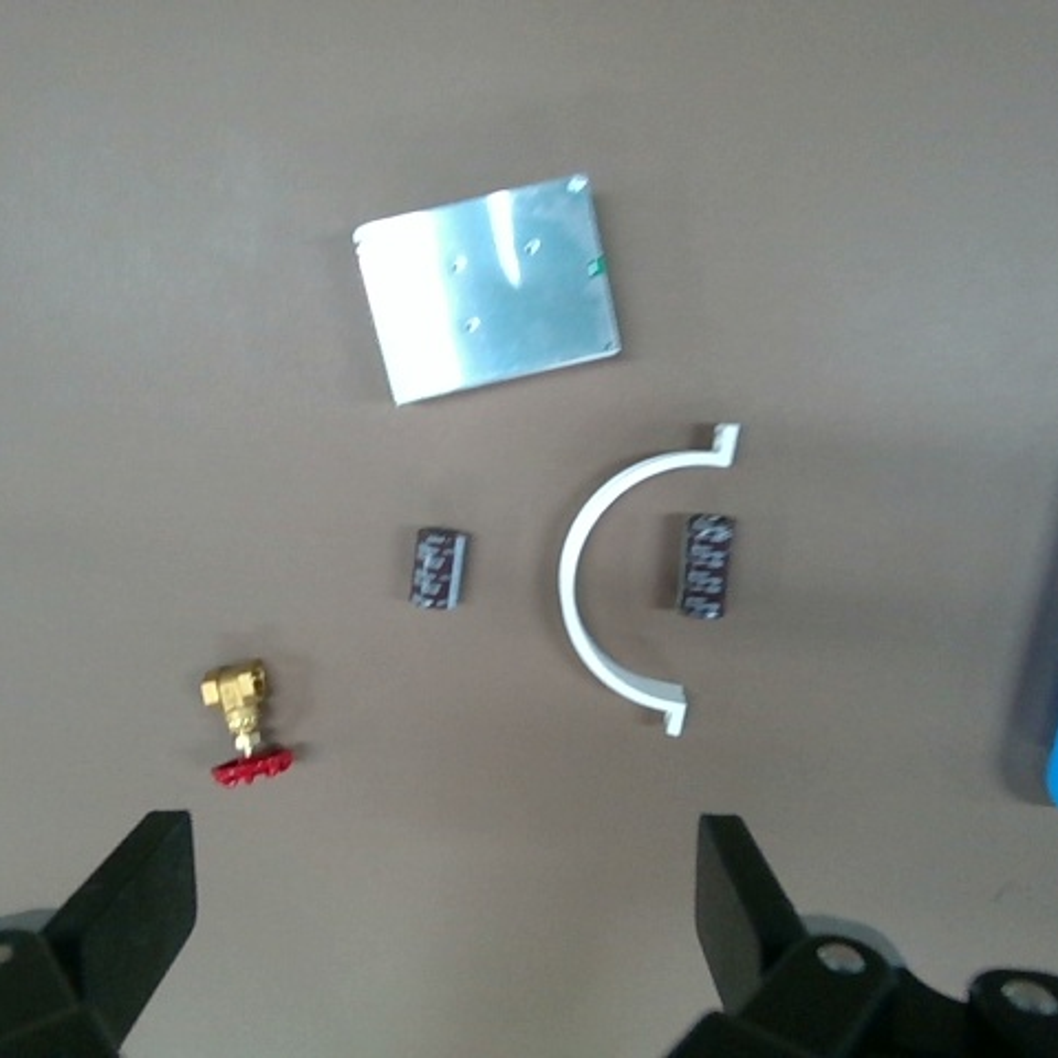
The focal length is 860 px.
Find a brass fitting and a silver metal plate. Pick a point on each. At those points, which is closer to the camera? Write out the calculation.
Brass fitting: at (234, 688), depth ≈ 54.4 cm
Silver metal plate: at (488, 287), depth ≈ 47.5 cm
Comparison: 47.5 < 54.4
Closer to the camera: silver metal plate
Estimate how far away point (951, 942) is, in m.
0.607
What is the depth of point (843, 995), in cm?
9.8
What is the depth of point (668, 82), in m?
0.487
